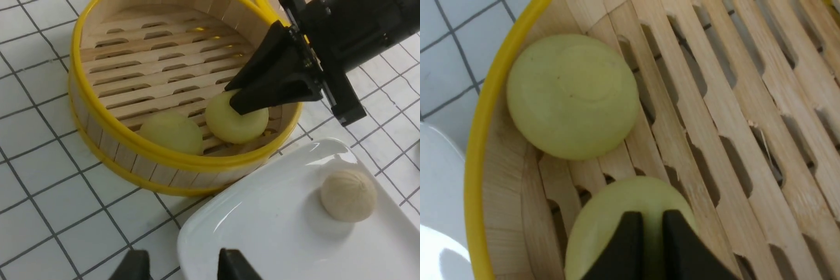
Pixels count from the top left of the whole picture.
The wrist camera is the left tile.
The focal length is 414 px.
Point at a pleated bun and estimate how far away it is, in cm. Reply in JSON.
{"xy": [348, 196], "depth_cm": 38.9}
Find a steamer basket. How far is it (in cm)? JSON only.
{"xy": [165, 158], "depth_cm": 32.6}
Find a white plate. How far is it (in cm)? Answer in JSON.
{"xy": [285, 276], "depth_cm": 36.8}
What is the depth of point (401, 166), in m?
0.47
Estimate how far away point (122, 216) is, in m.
0.36
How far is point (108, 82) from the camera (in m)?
0.39
